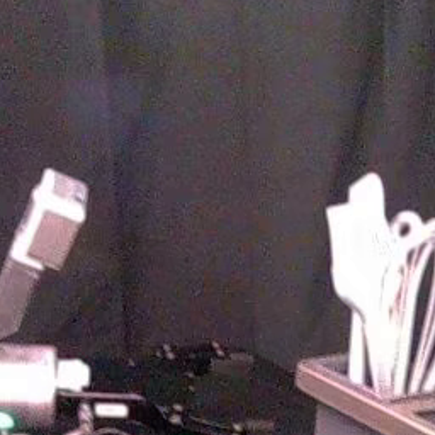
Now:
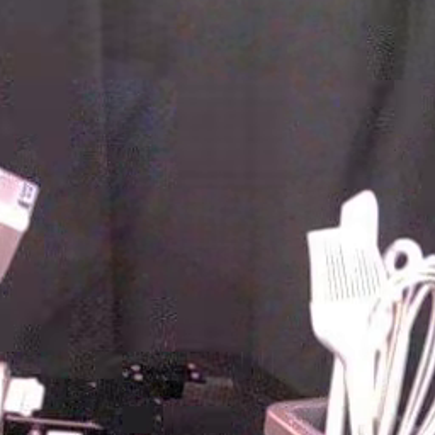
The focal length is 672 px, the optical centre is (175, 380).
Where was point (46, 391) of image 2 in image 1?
[92, 370]
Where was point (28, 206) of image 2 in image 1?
[81, 201]
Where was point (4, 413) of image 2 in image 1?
[57, 390]
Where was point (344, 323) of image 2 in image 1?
[361, 283]
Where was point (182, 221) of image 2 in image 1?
[185, 225]
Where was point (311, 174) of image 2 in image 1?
[303, 175]
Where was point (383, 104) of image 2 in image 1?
[365, 107]
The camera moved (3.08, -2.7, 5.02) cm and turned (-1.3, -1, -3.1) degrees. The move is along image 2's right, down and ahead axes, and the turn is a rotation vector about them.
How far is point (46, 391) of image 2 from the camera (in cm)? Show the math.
Same point in image 1: (92, 370)
Lens distortion: small
With the camera's turn undone = (92, 370) rotated by (1.3, 1, 3.1) degrees = (105, 351)
Disparity in x = 105 - 46 = 59 px
Pixels from centre = 105 - 175 = -70 px
Depth = (focal length × move right - pixels from centre × move ahead) / disparity = (672 × 3.08 - (-70) × 5.02) / 59 = (2069.76 - (-351.4)) / 59 = 2421.16 / 59 = 41.0 cm
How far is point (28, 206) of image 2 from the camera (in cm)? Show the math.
Same point in image 1: (81, 201)
Lens distortion: small
With the camera's turn undone = (81, 201) rotated by (1.3, 1, 3.1) degrees = (103, 180)
Disparity in x = 103 - 28 = 75 px
Pixels from centre = 103 - 175 = -72 px
Depth = (focal length × move right - pixels from centre × move ahead) / disparity = (672 × 3.08 - (-72) × 5.02) / 75 = (2069.76 - (-361.44)) / 75 = 2431.2 / 75 = 32.4 cm
